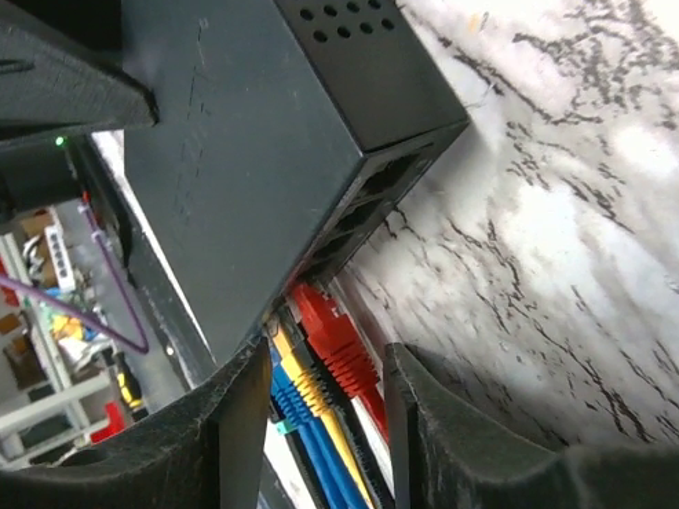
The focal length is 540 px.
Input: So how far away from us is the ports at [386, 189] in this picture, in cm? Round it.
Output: Depth: 11 cm.
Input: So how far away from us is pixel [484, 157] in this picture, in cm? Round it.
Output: Depth: 10 cm.
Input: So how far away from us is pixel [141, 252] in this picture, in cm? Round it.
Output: Depth: 41 cm.
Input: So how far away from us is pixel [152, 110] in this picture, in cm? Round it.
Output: Depth: 17 cm.
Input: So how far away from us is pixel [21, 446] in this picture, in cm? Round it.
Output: Depth: 204 cm.
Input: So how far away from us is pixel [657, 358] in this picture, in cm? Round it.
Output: Depth: 8 cm.
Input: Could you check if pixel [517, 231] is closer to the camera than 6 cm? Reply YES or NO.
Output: NO.
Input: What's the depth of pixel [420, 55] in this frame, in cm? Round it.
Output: Close to 10 cm.
